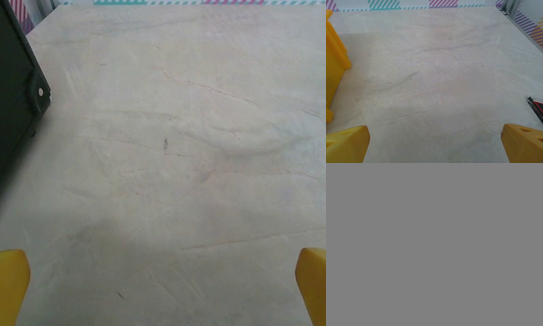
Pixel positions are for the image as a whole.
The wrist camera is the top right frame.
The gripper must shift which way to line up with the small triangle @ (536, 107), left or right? right
